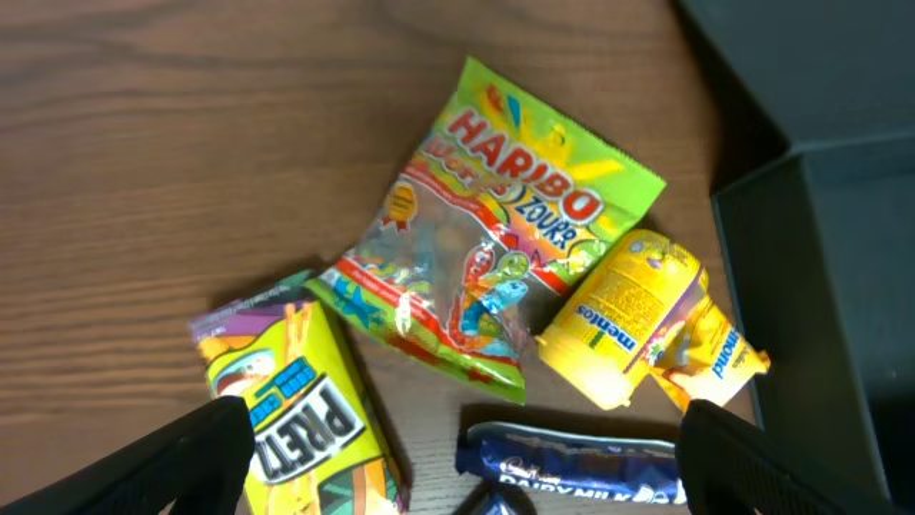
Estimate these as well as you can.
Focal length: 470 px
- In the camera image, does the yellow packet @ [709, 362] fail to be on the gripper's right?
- no
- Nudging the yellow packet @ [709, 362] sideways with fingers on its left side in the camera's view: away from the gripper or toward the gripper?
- away from the gripper
